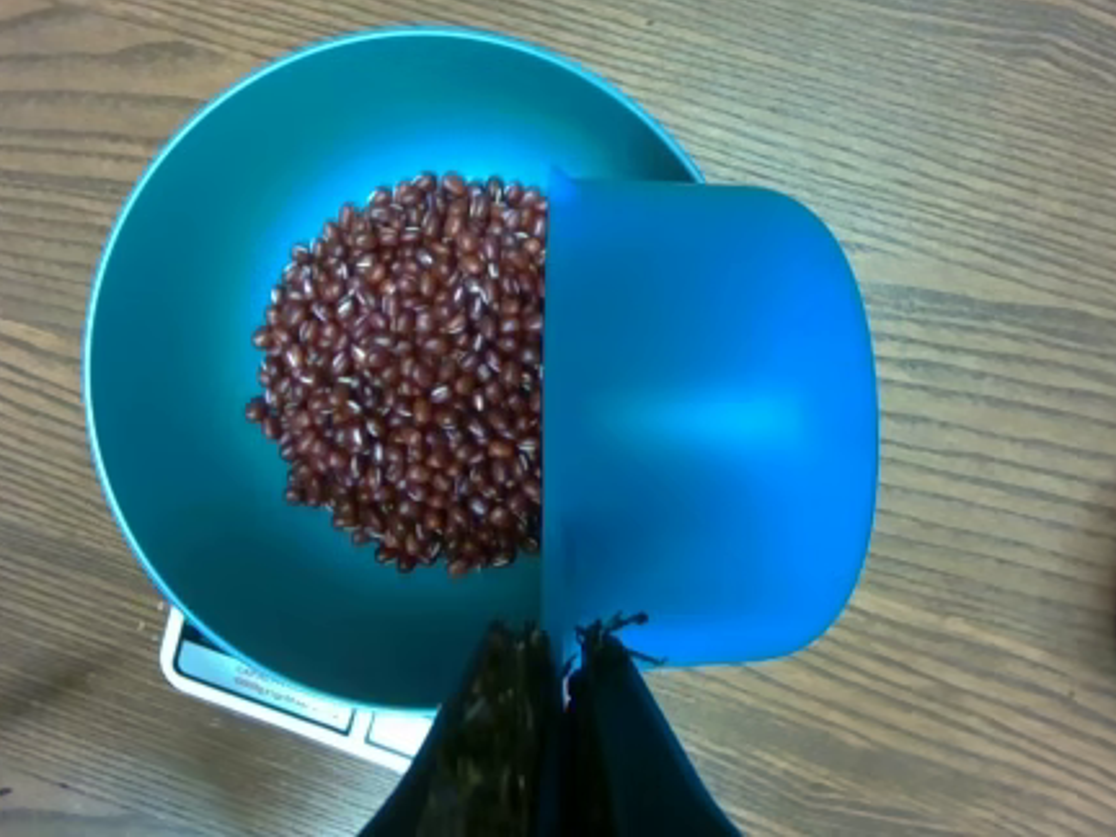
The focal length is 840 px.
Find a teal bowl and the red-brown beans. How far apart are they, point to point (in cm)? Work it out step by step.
Teal bowl: pixel (182, 319), depth ≈ 23.3 cm
Red-brown beans: pixel (401, 373), depth ≈ 24.7 cm
Offset across the image ≈ 6.1 cm
Depth offset = 24.7 - 23.3 = 1.4 cm
Straight-line distance = √(offset across the image² + depth offset²) = √(6.1² + 1.4²) = 6.3 cm
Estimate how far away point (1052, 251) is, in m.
0.296
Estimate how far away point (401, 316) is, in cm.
24.7
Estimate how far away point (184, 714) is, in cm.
31.2
